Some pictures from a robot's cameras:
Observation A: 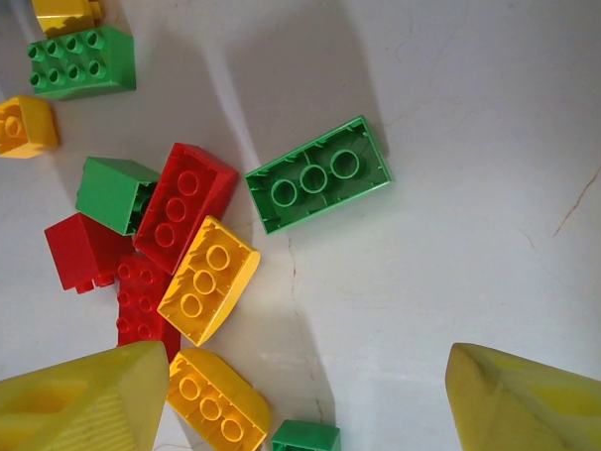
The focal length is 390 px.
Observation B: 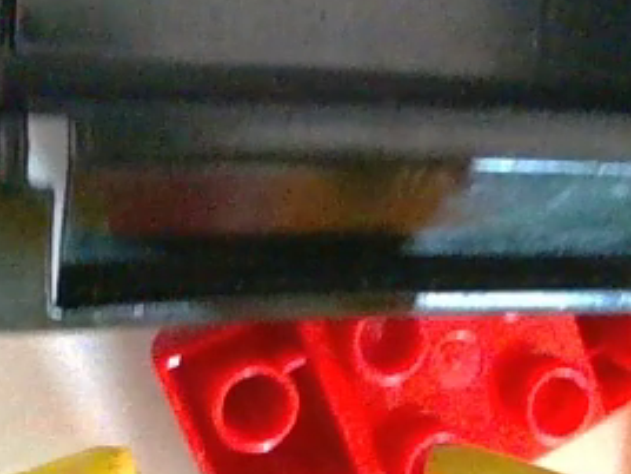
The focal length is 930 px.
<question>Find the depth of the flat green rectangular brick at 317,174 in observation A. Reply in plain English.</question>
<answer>That's 18.2cm.</answer>
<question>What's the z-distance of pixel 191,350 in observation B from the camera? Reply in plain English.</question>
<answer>The depth is 10.1cm.</answer>
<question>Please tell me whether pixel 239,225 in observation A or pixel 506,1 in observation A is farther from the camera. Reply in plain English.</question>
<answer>Pixel 239,225 in observation A is the more distant one.</answer>
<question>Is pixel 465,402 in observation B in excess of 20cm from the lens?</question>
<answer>nope</answer>
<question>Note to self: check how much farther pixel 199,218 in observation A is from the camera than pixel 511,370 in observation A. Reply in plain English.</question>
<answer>12.3cm, approximately.</answer>
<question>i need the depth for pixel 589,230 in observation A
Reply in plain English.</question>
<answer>Roughly 16.0cm from the viewpoint.</answer>
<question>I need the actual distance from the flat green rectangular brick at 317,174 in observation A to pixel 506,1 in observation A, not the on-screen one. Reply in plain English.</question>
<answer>About 10.9cm, straight-line.</answer>
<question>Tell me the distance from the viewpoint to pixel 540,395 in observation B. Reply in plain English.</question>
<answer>About 11.1cm.</answer>
